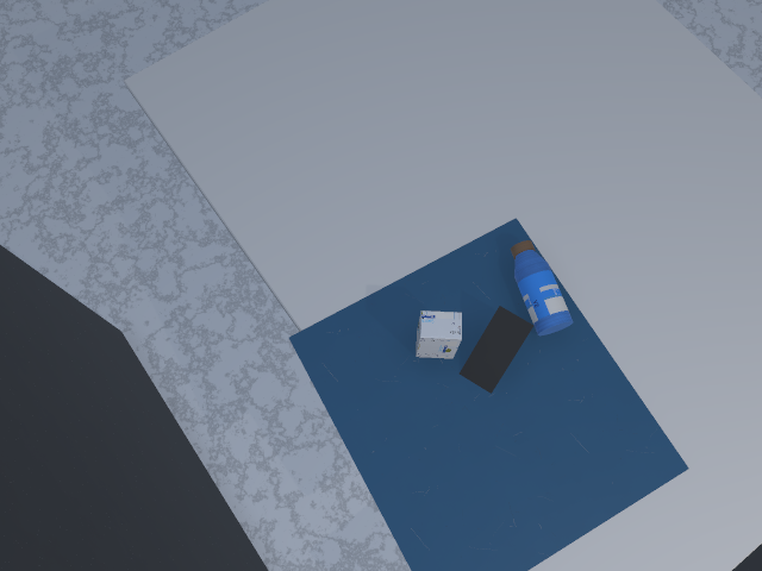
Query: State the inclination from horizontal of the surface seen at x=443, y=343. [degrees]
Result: 89°
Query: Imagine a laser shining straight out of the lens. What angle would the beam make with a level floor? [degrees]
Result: 71°
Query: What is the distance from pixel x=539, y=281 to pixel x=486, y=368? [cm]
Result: 13 cm
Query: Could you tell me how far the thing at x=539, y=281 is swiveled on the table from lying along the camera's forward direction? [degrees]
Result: 18°
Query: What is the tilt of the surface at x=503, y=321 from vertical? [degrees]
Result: 52°
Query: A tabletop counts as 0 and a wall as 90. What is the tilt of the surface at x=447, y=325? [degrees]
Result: 0°
